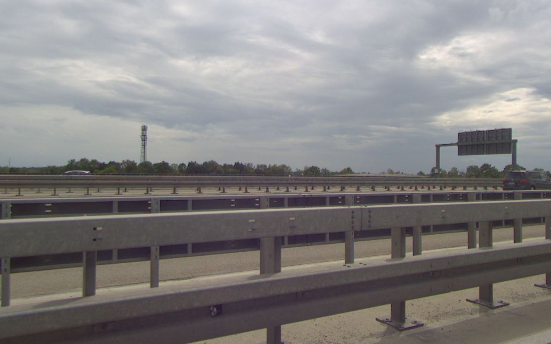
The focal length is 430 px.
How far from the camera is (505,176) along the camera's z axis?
28.0 meters

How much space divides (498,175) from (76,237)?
26.9m

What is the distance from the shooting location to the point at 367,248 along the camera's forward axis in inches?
317

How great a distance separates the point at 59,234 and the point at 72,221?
7368mm

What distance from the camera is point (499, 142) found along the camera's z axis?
73209 mm

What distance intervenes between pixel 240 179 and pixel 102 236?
14.4m

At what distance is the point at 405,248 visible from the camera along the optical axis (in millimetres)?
7679

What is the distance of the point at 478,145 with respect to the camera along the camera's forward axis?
76.3 metres

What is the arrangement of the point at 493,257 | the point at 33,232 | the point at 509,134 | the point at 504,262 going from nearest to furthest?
the point at 493,257 < the point at 504,262 < the point at 33,232 < the point at 509,134

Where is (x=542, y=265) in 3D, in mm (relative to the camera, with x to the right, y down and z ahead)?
(2766, 926, 4536)

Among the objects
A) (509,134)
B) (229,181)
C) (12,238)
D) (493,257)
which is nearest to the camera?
(493,257)

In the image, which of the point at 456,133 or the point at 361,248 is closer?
the point at 361,248

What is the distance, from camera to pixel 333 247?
26.6 ft

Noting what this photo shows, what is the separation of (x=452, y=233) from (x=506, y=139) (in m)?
71.3

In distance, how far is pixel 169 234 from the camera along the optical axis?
9.11 meters

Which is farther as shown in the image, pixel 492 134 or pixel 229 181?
pixel 492 134

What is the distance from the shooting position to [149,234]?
9.16 metres

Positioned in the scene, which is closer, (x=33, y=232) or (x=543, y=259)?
(x=543, y=259)

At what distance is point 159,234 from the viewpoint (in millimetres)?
8967

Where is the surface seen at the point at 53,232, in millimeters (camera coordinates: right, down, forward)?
(-4680, 1216, 8999)

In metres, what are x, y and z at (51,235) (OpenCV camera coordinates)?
(-4.56, 1.24, 8.72)

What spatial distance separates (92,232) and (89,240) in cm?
59

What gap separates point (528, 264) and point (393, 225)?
1.59 meters
